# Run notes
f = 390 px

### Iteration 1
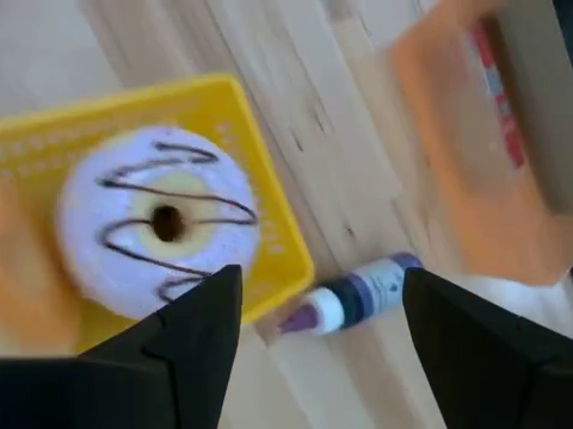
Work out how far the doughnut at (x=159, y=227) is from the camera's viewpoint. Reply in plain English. In camera coordinates, the doughnut at (x=159, y=227) has a depth of 6.4 inches.
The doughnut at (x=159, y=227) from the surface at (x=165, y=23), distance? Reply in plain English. A string stretched from the doughnut at (x=159, y=227) to the surface at (x=165, y=23) would measure 5.6 inches.
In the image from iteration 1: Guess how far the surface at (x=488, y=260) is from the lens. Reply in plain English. The distance from the camera to the surface at (x=488, y=260) is 13.8 inches.
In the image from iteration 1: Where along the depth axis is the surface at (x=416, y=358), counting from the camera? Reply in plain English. The distance from the camera to the surface at (x=416, y=358) comes out to 12.6 inches.

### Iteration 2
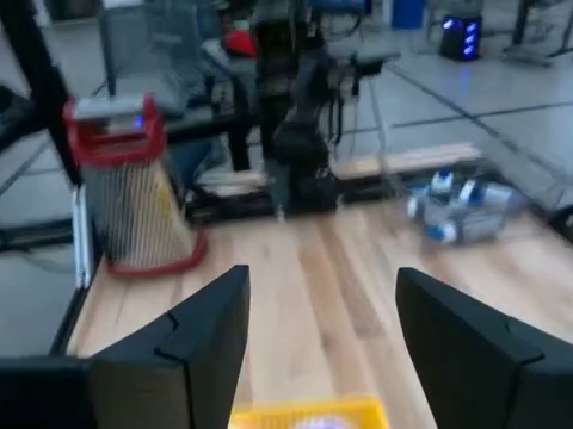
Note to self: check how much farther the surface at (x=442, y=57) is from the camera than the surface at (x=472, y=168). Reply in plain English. Along the optical axis, the surface at (x=442, y=57) is offset behind the surface at (x=472, y=168) by 170.3 inches.
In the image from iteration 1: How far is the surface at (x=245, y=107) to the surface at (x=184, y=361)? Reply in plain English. The vector from the surface at (x=245, y=107) to the surface at (x=184, y=361) has a length of 5.8 inches.
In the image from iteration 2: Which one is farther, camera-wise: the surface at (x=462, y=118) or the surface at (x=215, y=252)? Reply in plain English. From the camera's viewpoint, the farther of the surface at (x=462, y=118) and the surface at (x=215, y=252) is the surface at (x=462, y=118).
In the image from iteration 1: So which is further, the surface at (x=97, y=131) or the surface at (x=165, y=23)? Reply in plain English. Checking the surface at (x=97, y=131) against the surface at (x=165, y=23), the farther from the camera turns out to be the surface at (x=165, y=23).
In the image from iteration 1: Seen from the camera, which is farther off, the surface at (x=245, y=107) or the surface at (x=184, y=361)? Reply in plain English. Comparing how far the surface at (x=245, y=107) and the surface at (x=184, y=361) are from the camera, the farther is the surface at (x=245, y=107).
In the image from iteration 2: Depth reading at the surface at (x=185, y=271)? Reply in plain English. Along the camera's viewing axis, the surface at (x=185, y=271) is 24.1 inches out.
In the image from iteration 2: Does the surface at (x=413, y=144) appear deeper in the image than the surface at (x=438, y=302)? Yes
